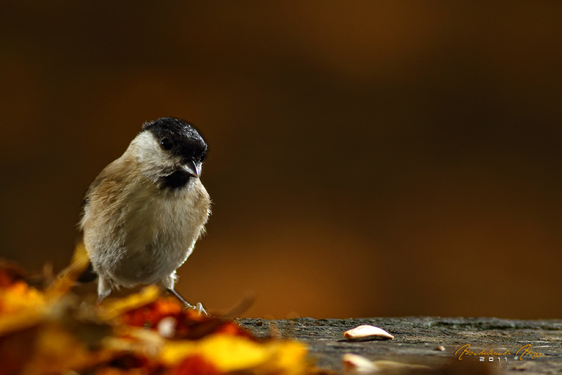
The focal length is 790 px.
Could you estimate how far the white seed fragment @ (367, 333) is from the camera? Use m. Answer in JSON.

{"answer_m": 0.222}

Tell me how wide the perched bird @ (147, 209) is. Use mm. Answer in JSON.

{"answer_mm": 44}

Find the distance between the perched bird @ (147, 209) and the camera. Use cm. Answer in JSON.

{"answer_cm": 27.9}

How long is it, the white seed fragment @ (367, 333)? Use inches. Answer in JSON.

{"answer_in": 0.6}

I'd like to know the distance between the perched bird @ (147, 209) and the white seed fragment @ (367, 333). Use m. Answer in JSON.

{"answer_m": 0.098}

